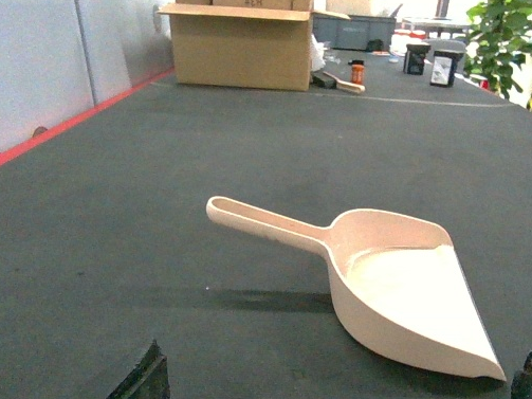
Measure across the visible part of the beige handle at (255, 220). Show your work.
Real size ≈ 12.5 cm
Edges: (206, 206), (324, 241)
Size in pixels = √((324 - 206)² + (241 - 206)²) = 123 px
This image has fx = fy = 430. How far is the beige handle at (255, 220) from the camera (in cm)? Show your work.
Depth = focal length × real size / size in pixels = 430 × 12.5 / 123 = 43.7 cm
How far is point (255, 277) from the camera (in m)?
0.49
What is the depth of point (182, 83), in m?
1.50
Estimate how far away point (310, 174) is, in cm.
79.0
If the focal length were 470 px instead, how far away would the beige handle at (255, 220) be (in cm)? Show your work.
Depth = focal length × real size / size in pixels = 470 × 12.5 / 123 = 47.8 cm
